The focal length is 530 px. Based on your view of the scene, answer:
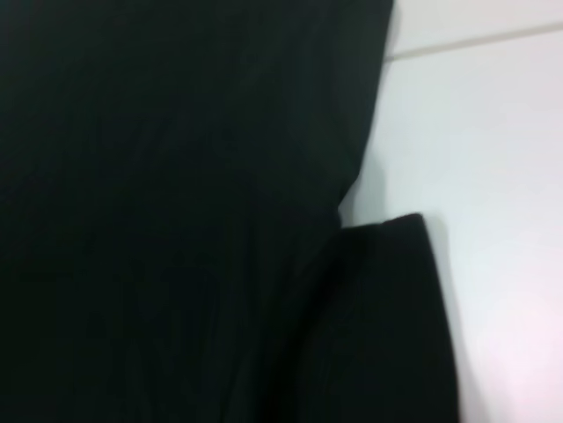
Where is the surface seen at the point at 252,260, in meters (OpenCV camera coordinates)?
(-0.017, 0.024, 0.269)

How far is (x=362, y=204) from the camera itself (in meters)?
0.267

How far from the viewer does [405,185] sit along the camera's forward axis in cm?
26.4

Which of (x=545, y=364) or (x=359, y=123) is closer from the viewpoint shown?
(x=545, y=364)

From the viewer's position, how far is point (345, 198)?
0.895 feet

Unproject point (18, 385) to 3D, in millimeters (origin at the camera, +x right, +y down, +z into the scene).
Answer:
(-142, 91, 284)

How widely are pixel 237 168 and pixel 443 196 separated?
11.9cm

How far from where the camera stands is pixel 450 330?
8.57 inches

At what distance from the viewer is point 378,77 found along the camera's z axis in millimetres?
308

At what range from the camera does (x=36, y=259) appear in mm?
334

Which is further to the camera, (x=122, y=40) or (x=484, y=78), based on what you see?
(x=122, y=40)

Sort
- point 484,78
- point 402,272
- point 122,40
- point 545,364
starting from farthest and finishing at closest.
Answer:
point 122,40 > point 484,78 > point 402,272 > point 545,364

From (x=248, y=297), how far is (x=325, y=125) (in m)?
0.107

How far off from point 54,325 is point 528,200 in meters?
0.252

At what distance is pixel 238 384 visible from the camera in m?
0.237

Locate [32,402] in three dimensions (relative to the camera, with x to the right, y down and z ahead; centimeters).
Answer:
(-12.9, 9.6, 27.4)

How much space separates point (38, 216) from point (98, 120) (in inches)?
3.25

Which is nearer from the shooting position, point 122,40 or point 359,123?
point 359,123

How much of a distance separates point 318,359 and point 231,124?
0.165m

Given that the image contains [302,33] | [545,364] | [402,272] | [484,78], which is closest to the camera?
[545,364]

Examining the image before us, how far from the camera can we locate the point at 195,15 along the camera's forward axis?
41.6cm

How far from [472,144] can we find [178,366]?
17.8 cm

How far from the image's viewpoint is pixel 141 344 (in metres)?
0.269
